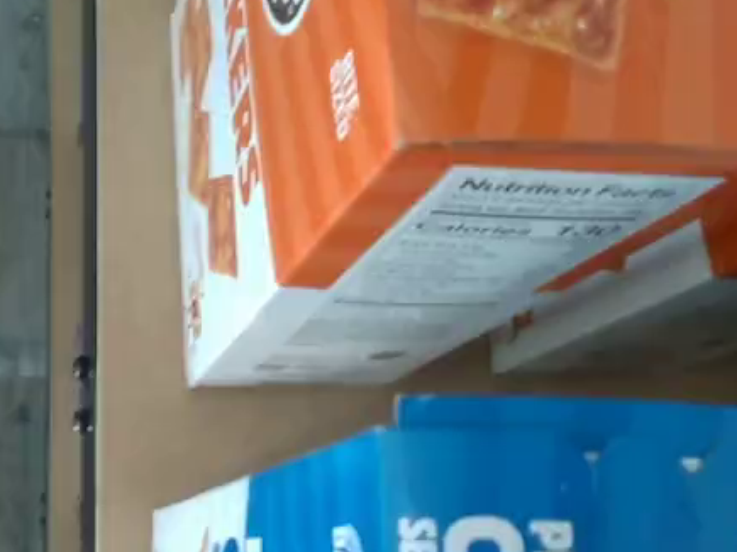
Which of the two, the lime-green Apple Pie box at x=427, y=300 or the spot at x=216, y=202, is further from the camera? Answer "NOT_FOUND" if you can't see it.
NOT_FOUND

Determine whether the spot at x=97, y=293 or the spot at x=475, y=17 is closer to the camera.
The spot at x=475, y=17

